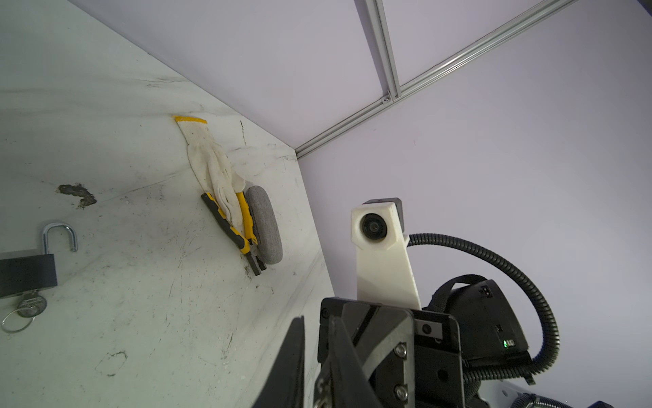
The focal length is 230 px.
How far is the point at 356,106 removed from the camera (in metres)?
0.764

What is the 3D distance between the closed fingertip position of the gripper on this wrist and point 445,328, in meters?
0.111

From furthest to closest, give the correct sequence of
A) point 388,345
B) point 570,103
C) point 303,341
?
point 570,103 > point 388,345 > point 303,341

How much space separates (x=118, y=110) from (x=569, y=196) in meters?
0.940

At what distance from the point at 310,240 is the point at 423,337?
54.1cm

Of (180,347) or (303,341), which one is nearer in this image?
(303,341)

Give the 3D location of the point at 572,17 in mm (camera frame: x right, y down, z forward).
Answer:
(652, -442, 592)

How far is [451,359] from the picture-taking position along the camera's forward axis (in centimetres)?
14.9

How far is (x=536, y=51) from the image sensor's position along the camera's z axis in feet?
2.022

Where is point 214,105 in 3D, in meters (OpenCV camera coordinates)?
(-0.239, -0.200, 0.519)

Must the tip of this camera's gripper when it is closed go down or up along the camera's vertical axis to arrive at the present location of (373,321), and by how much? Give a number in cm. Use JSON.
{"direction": "down", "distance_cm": 2.0}

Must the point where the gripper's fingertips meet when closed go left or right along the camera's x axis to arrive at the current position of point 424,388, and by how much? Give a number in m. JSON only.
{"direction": "right", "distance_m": 0.070}

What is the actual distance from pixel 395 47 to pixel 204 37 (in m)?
0.443

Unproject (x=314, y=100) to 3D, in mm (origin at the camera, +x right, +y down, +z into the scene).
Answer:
(-18, -276, 673)

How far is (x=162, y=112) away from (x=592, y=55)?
38.64 inches

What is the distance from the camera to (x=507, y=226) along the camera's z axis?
61.4 centimetres

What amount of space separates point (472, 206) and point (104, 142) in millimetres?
798

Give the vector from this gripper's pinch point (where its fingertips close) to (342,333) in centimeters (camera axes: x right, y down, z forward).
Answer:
(0.8, -0.7, -1.3)

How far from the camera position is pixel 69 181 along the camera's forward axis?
248 mm

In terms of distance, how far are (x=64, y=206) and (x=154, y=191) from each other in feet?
0.316

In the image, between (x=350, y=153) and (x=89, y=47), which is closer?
(x=89, y=47)

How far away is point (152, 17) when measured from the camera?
0.380 m

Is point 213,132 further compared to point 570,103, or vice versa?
point 570,103

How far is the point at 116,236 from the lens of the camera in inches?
10.56

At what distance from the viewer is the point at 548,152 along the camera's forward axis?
58.9 cm

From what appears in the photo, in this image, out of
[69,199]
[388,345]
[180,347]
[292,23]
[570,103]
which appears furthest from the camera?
[570,103]

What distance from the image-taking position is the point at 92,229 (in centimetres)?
25.1
